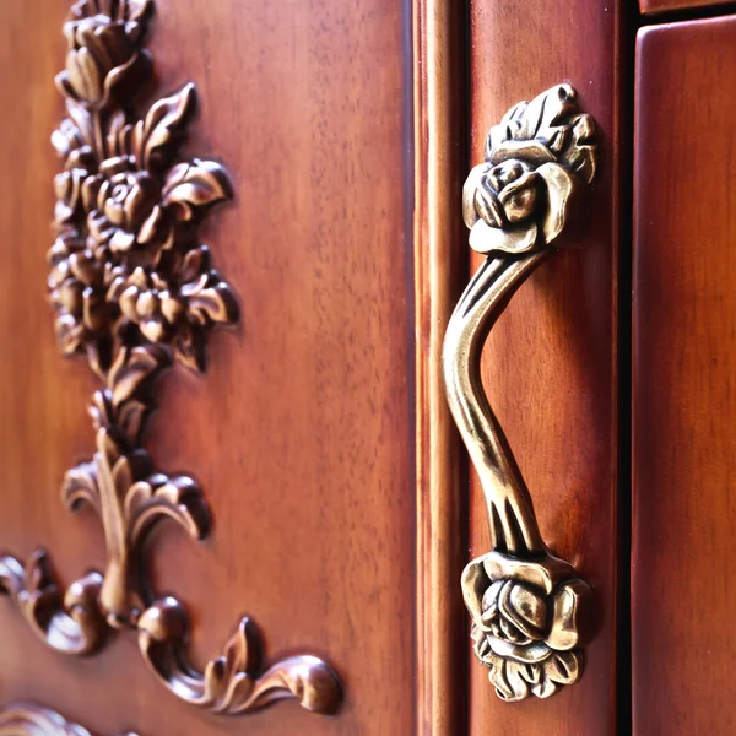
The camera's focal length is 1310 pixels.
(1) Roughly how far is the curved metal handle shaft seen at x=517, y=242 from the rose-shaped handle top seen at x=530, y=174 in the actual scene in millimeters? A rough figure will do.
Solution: 16 mm
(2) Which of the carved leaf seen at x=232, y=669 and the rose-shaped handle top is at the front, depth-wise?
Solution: the rose-shaped handle top
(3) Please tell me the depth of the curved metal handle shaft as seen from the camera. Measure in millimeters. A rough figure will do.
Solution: 319 mm
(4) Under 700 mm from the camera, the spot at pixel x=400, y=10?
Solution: yes
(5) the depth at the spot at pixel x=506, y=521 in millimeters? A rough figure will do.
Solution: 323 mm
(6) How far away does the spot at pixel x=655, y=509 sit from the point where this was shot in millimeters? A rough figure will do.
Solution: 317 mm
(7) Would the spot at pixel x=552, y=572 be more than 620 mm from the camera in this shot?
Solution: no
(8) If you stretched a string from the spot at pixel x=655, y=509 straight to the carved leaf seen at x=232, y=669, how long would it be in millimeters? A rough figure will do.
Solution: 159 mm
